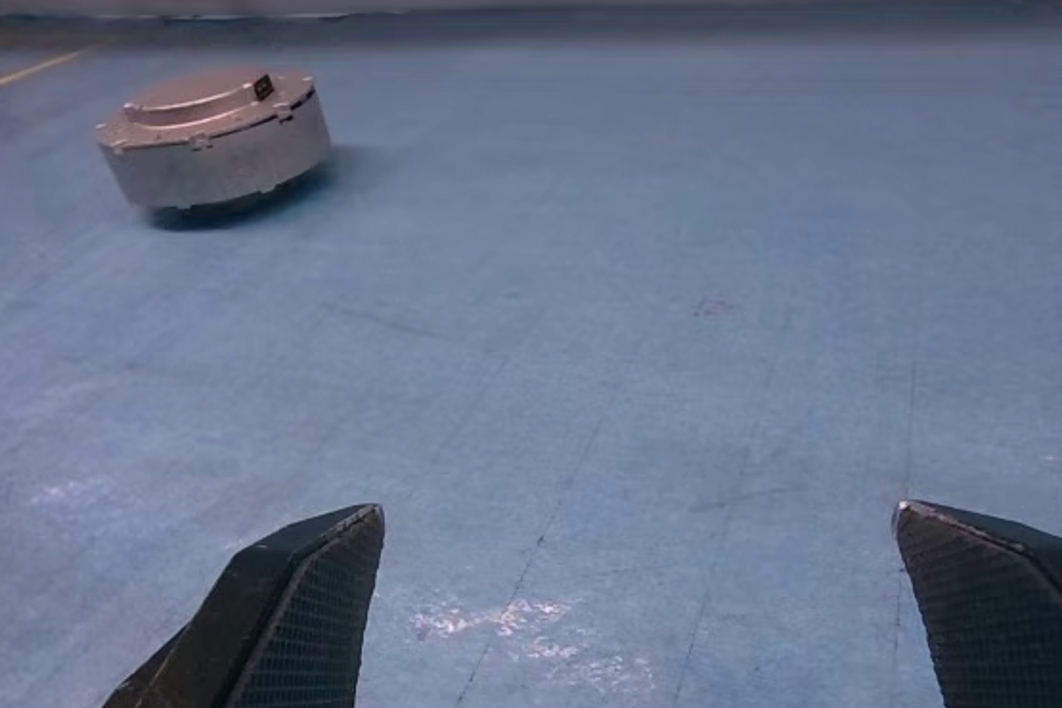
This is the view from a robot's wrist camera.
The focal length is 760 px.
Query: What would a ruler say the round grey copper-wound motor housing is, lengthwise? Report lengths in cm.
Result: around 9.4 cm
